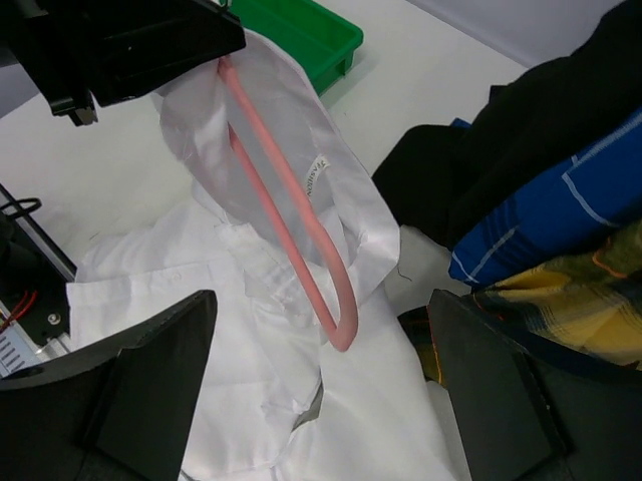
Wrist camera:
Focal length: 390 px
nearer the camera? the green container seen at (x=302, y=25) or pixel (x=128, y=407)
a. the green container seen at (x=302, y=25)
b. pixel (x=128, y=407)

b.

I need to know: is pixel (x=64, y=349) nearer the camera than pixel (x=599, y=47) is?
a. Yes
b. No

b.

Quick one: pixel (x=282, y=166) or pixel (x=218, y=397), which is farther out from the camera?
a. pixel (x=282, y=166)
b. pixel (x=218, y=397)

b.

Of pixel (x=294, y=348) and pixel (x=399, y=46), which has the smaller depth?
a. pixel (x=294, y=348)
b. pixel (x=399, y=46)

a.

